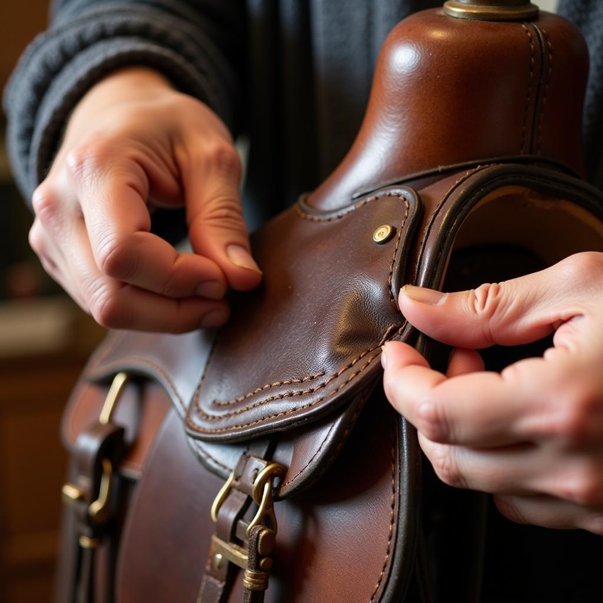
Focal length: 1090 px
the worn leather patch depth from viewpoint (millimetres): 460
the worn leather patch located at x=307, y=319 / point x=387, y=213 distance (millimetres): 56
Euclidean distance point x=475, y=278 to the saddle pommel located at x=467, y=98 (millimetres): 79
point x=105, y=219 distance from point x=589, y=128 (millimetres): 230
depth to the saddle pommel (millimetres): 447
